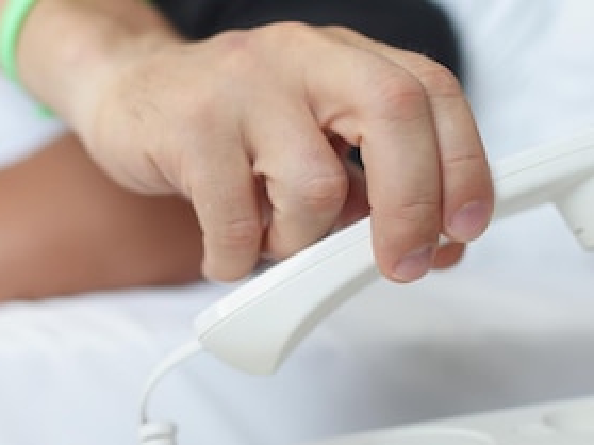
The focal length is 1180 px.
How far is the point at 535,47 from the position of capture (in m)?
0.82

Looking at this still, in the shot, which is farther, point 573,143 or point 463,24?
point 463,24

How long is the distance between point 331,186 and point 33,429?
8.8 inches

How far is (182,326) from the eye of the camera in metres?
0.58

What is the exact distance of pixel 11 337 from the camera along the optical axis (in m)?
0.56

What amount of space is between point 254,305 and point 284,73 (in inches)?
3.1

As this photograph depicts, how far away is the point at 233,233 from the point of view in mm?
406

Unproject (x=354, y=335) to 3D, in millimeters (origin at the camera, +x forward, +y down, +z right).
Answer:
(579, 55, 28)

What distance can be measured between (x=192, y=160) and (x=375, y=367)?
0.69 ft

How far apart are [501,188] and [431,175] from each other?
0.03 metres

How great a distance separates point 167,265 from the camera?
2.22ft

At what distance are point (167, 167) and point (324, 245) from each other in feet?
0.25

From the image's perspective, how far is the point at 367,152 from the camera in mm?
366

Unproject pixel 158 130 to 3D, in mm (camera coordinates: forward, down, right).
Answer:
(424, -33, -50)

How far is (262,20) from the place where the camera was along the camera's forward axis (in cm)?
58

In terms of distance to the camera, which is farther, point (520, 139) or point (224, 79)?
point (520, 139)

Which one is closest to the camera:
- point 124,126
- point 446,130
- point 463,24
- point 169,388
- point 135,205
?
point 446,130

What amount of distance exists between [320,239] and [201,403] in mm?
158

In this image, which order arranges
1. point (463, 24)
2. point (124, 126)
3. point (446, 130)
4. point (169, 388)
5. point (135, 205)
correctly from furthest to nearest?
point (463, 24)
point (135, 205)
point (169, 388)
point (124, 126)
point (446, 130)

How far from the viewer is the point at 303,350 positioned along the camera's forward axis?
0.56 meters

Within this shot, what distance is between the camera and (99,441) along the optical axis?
0.53 metres

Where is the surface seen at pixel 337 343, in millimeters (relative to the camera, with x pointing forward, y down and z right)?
(571, 59, 20)
